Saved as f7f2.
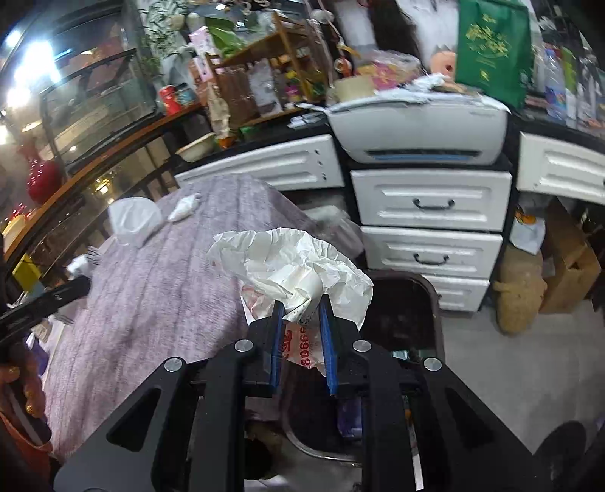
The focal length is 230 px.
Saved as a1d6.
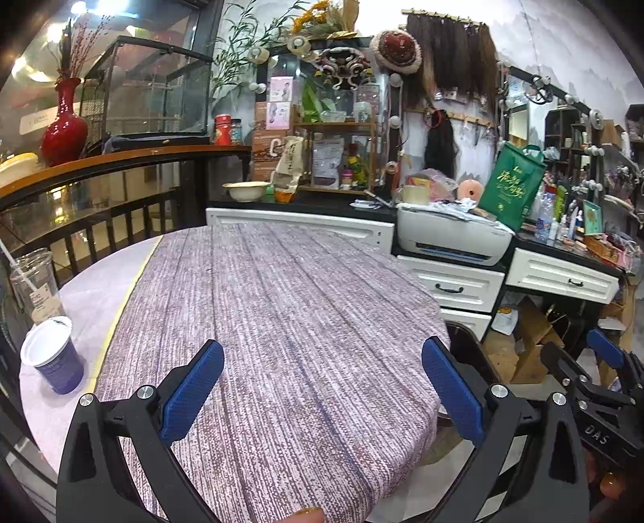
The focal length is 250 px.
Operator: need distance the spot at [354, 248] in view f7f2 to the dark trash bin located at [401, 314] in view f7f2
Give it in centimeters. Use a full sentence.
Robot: Taking depth into account, the spot at [354, 248] in view f7f2 and the dark trash bin located at [401, 314] in view f7f2 are 33.6 cm apart.
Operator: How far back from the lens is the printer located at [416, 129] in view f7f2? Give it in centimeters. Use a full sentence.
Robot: The estimated depth of the printer located at [416, 129] in view f7f2 from the camera is 39.7 cm.
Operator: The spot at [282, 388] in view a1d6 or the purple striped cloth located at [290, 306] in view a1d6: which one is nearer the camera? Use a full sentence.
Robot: For the spot at [282, 388] in view a1d6 versus the purple striped cloth located at [290, 306] in view a1d6, closer to the camera is the spot at [282, 388] in view a1d6.
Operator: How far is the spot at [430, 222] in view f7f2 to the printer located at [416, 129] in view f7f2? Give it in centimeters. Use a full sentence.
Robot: The segment joining the spot at [430, 222] in view f7f2 and the printer located at [416, 129] in view f7f2 has a length of 27.0 cm.
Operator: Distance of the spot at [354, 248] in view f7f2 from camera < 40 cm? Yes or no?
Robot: no
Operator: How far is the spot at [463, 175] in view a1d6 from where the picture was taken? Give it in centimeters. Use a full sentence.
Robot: The camera sees the spot at [463, 175] in view a1d6 at a depth of 99.3 cm.
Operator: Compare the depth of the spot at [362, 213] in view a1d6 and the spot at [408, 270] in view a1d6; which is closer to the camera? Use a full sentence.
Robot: Comparing the spot at [362, 213] in view a1d6 with the spot at [408, 270] in view a1d6, the nearer to the camera is the spot at [408, 270] in view a1d6.
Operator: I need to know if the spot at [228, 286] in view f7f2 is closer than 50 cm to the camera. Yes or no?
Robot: yes
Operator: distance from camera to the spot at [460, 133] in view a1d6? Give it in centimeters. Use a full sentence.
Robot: The z-distance from the camera to the spot at [460, 133] in view a1d6 is 91.5 cm.
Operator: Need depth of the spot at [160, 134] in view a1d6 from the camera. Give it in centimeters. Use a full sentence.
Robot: The spot at [160, 134] in view a1d6 is at a depth of 73.1 cm.
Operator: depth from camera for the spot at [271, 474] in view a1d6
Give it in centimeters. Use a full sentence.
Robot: Looking through the camera, the spot at [271, 474] in view a1d6 is about 13.3 cm away.
